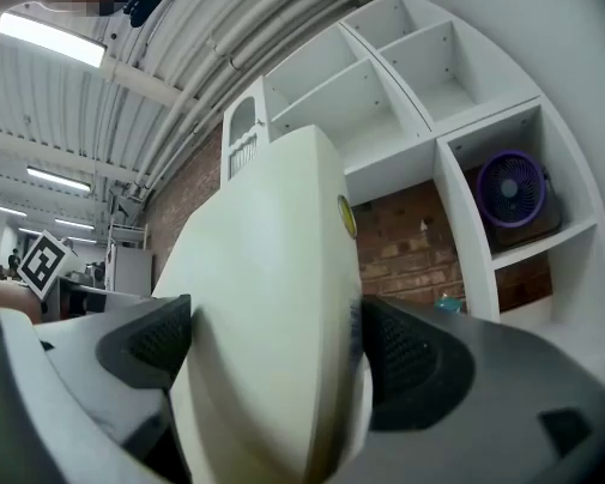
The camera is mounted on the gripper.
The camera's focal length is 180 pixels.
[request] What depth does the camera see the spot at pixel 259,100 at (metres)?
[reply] ~0.60 metres
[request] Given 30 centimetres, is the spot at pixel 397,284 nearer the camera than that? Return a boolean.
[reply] false
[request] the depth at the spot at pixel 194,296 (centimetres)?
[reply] ~10 centimetres
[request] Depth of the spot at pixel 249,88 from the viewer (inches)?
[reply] ~26 inches
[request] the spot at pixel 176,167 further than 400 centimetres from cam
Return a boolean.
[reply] false
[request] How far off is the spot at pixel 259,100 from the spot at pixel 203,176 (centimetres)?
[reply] ~128 centimetres
